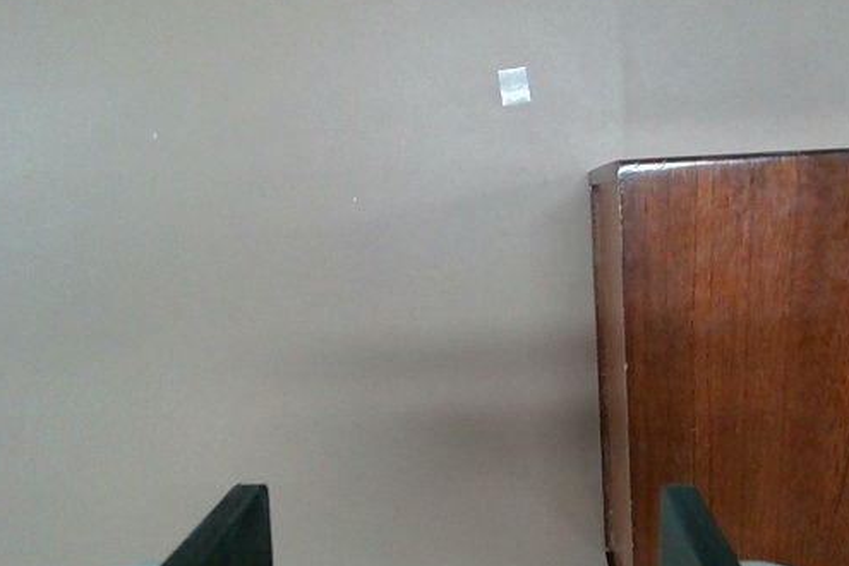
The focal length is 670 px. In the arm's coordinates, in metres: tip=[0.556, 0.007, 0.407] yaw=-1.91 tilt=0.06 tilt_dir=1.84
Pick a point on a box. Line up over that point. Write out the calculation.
Box: at (829, 390)
Where the gripper would land: (519, 274)
Gap right in the image ≈ 0.175 m
Gap up in the image ≈ -0.037 m
Image right, in the arm's axes = (cos(yaw), sin(yaw)) = (cos(-1.91), sin(-1.91)) = (-0.333, -0.943)
Image up, in the arm's axes = (-sin(yaw), cos(yaw)) = (0.943, -0.333)
Move = gap right × image right + gap up × image up = 0.175 × (-0.333, -0.943) + (-0.037) × (0.943, -0.333) = (-0.093, -0.153) m
New position = tip + move = (0.556, 0.007) + (-0.093, -0.153) = (0.463, -0.146) m
Length of the move = √((-0.093)² + (-0.153)²) = 0.179 m
Lined up before moving (within 0.02 m)? 0.179 ≥ 0.02, so no
